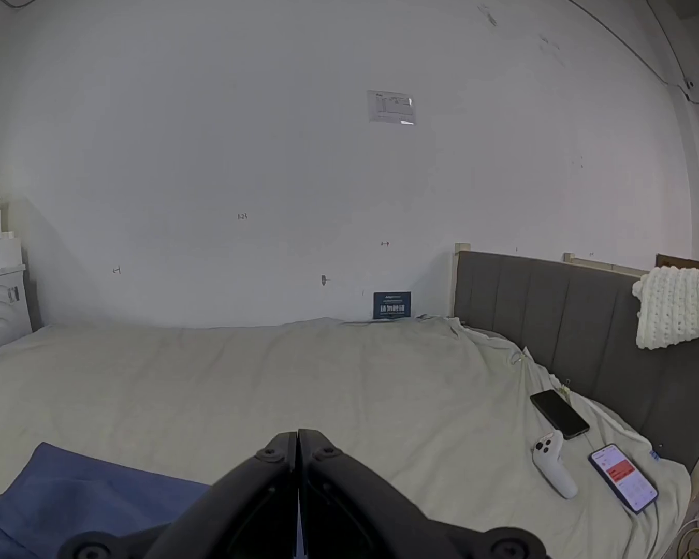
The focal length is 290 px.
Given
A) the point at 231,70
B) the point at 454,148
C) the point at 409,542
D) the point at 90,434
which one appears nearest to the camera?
the point at 409,542

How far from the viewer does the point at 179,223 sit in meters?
1.120

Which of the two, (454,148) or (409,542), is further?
(454,148)

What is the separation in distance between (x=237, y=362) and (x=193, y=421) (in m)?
0.305

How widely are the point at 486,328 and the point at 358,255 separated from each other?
0.603m

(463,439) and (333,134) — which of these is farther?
(333,134)

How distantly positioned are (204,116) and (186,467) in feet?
4.334

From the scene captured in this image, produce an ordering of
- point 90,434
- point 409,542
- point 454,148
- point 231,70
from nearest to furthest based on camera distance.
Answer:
point 409,542 < point 90,434 < point 231,70 < point 454,148

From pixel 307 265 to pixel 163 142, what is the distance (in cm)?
87.9

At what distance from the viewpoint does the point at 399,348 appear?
89.3 centimetres

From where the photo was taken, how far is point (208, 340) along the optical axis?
94.4 centimetres

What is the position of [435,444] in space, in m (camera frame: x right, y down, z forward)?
(0.159, 0.281, 0.449)

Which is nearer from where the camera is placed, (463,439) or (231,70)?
(463,439)

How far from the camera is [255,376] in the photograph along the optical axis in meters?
0.694

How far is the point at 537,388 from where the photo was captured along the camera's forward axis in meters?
0.592

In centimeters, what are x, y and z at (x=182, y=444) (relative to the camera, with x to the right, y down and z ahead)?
(-28.7, 28.9, 40.4)

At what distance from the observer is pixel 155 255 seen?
1.113 metres

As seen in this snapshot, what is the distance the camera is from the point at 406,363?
31.01 inches

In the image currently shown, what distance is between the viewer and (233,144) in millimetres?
1121

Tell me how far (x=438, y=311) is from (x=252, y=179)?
1029mm

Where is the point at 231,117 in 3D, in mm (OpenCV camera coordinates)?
(-485, -726, 1102)

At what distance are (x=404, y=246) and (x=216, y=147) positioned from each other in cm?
92.8

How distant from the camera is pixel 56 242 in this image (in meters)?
0.987
